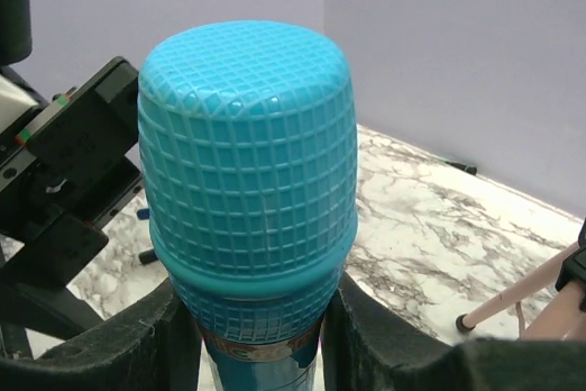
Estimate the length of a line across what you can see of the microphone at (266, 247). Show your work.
Physical span ≈ 4.1 cm
Endpoints: (155, 249), (351, 247)
Span in pixels = √((351 - 155)² + (249 - 247)²) = 196 px
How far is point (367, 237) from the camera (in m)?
0.641
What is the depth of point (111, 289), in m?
0.590
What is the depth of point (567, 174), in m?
0.650
